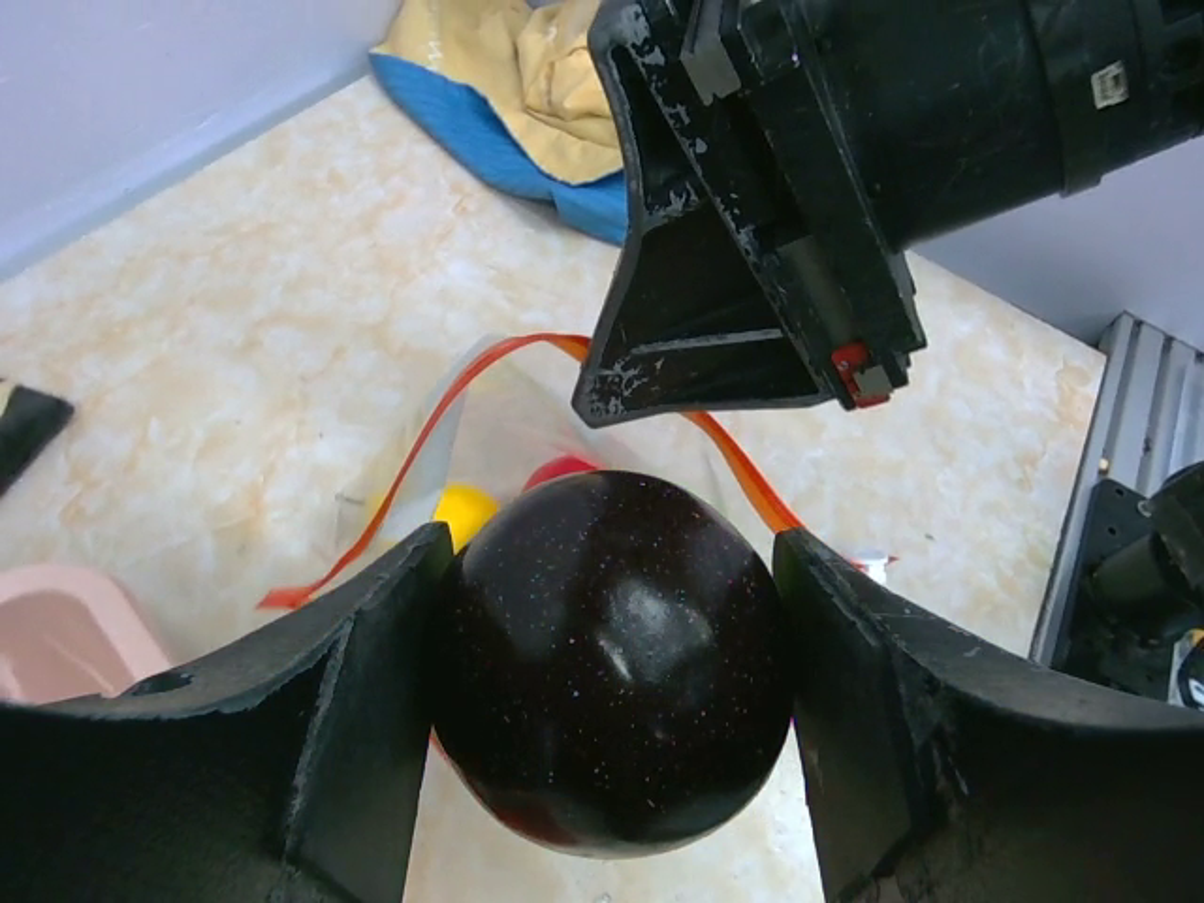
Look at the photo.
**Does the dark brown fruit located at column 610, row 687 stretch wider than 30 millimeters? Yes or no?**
yes

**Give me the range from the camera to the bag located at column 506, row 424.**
495 millimeters

